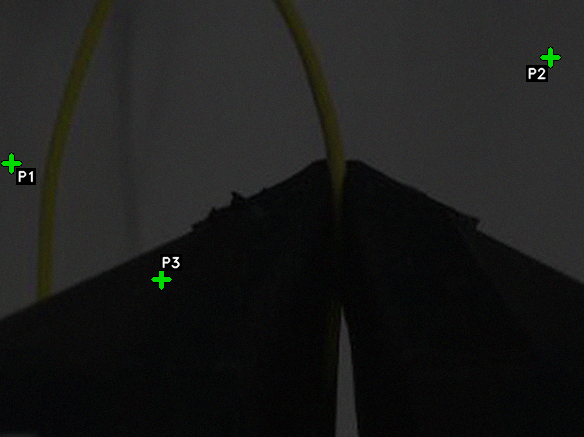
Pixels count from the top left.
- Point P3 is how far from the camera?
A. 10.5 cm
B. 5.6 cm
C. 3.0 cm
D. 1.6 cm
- A
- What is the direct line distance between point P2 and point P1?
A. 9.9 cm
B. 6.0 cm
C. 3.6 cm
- A
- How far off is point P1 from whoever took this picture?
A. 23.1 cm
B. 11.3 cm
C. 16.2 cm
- A
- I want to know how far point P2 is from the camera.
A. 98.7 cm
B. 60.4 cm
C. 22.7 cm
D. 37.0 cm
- C
